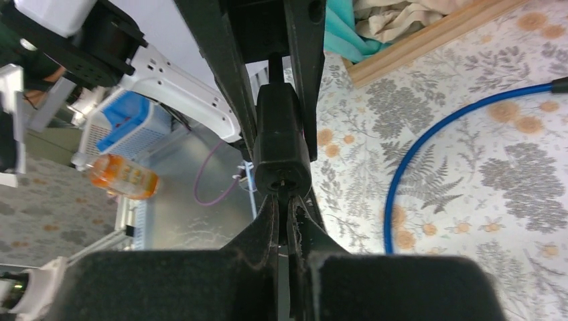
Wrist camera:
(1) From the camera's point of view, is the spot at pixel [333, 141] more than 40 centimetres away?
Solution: yes
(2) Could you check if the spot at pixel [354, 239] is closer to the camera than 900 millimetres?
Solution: yes
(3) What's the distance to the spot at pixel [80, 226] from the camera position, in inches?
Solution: 77.1 inches from the camera.
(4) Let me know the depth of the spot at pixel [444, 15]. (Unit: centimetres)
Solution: Close to 52.3 centimetres.
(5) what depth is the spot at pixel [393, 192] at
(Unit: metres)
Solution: Close to 0.474 metres.
